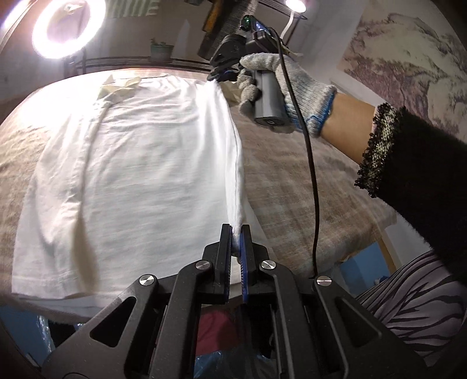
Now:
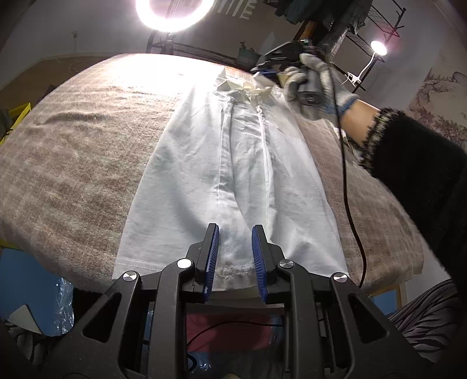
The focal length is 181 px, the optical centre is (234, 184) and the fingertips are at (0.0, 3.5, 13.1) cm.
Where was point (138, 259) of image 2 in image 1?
[20, 276]
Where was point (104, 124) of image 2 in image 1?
[8, 171]
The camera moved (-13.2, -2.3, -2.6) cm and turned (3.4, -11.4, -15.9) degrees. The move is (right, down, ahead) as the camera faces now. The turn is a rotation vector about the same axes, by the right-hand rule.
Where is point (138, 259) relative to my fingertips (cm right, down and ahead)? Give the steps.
Same point in image 1: (20, 276)
Lens distortion: too large to triangulate
Estimated depth ≈ 11.1 cm
Right of the camera ≈ -7.0 cm
Down from the camera ≈ 5.5 cm
Offset = (right, down, depth) − fingertips = (-7.0, 5.5, 11.1) − (0.0, 3.5, 13.1) = (-7.0, 2.0, -2.0) cm
If I closed now, would that point be between the fingertips? no
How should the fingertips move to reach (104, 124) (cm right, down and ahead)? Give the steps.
Same point in image 1: (8, 171)
Lens distortion: too large to triangulate
Estimated depth ≈ 19.4 cm
Right of the camera ≈ -18.3 cm
Down from the camera ≈ -8.4 cm
Offset = (right, down, depth) − fingertips = (-18.3, -8.4, 19.4) − (0.0, 3.5, 13.1) = (-18.3, -11.9, 6.3) cm
If I closed now, would that point be between the fingertips? no
